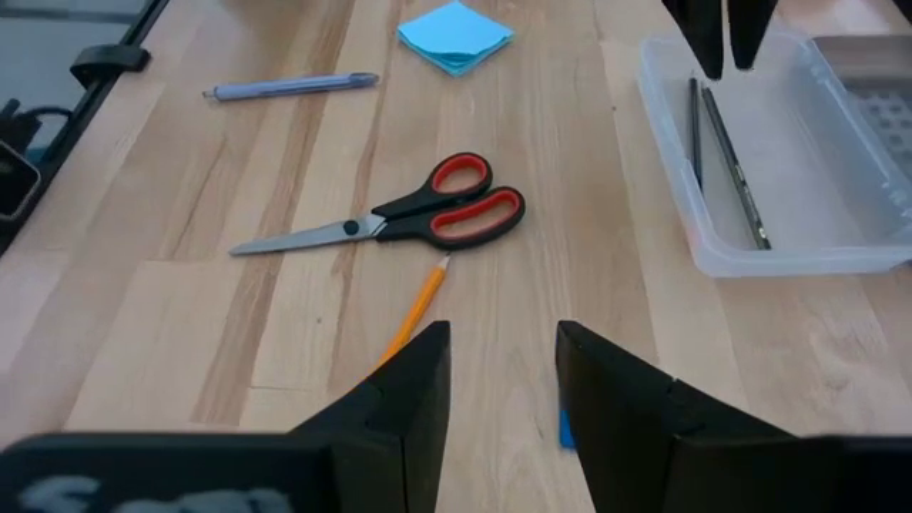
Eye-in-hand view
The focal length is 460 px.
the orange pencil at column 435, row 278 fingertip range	18 cm
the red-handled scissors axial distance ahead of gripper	20 cm
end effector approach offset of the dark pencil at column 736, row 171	24 cm
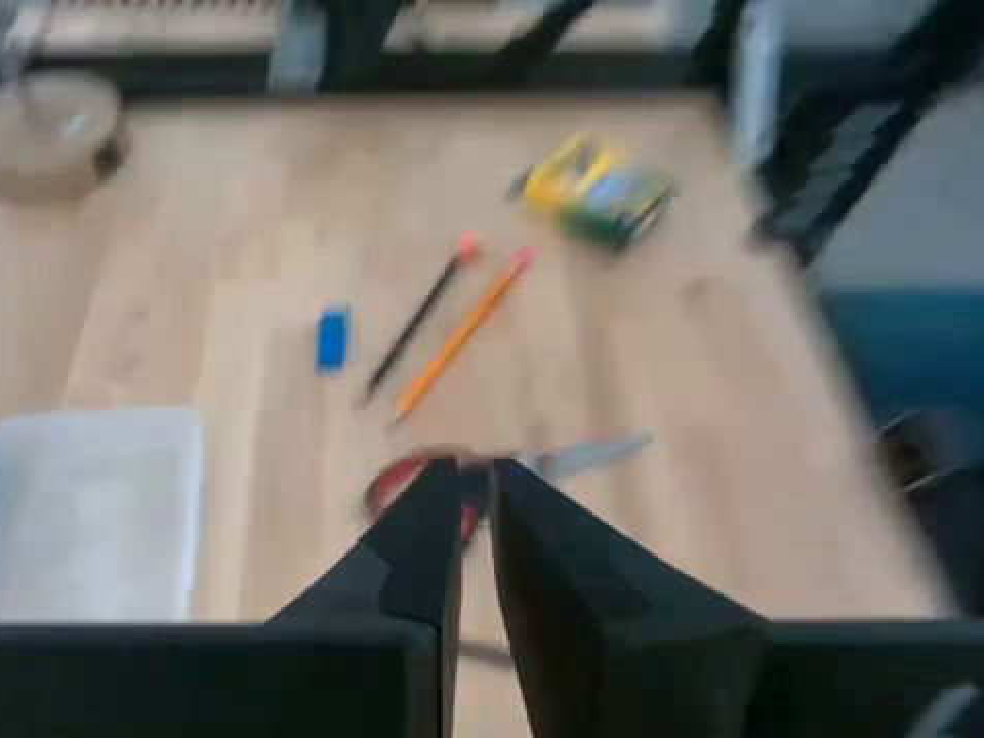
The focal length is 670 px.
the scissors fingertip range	34 cm
